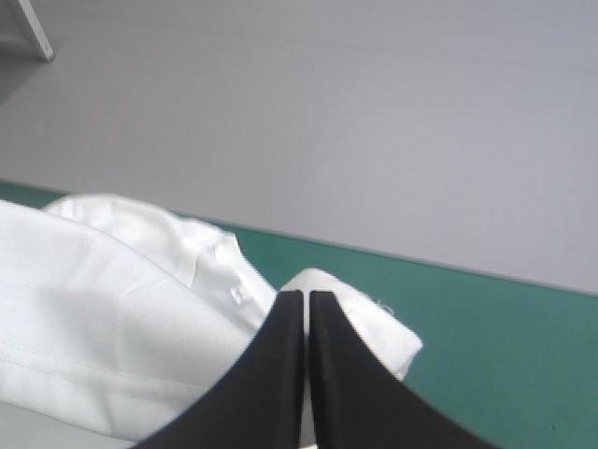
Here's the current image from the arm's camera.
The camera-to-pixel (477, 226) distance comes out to fifty-three centimetres.
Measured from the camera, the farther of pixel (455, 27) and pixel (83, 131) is pixel (455, 27).
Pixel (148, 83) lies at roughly seventy-one centimetres from the camera.
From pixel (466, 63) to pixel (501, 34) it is eleven centimetres.
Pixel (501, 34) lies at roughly seventy-eight centimetres from the camera.
